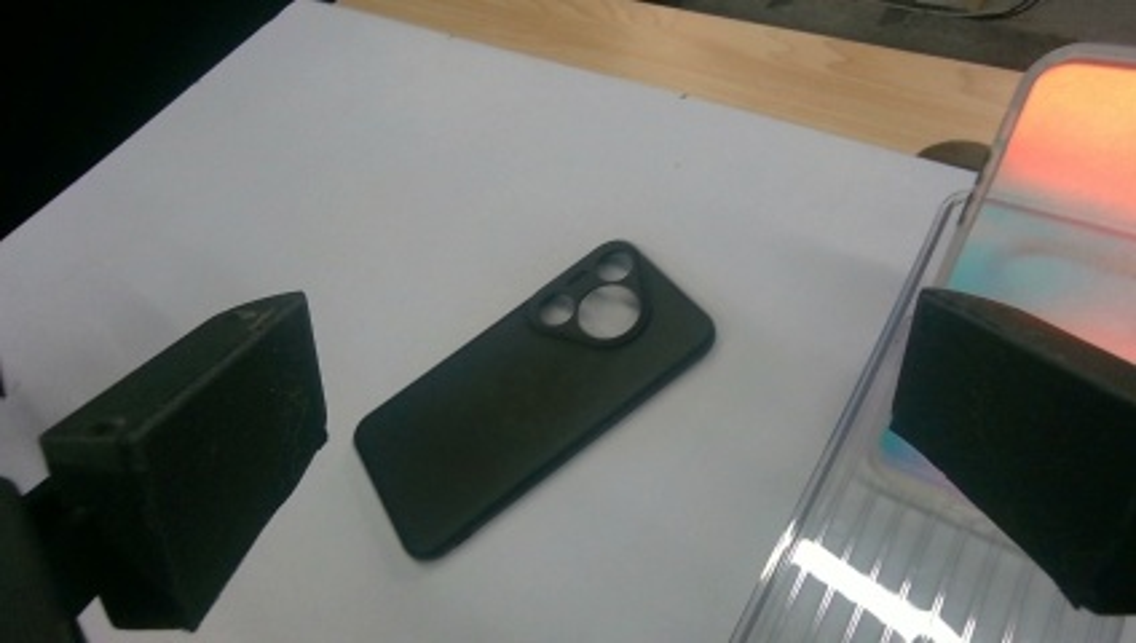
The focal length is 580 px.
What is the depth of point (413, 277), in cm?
32.5
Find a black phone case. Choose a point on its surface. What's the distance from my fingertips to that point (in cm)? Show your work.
Where the fingertips would meet: pixel (613, 355), depth ≈ 11.2 cm
Black phone case: pixel (462, 440), depth ≈ 25.6 cm
Forward = object depth - fingertip depth = 25.6 - 11.2 = 14.4 cm
Right of the fingertips ≈ -5.5 cm
Down from the fingertips ≈ 4.6 cm
Straight-line distance = √(forward² + right² + down²) = √(14.4² + (-5.5)² + 4.6²) = 16.1 cm
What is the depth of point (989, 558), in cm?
19.5
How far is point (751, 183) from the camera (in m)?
0.303
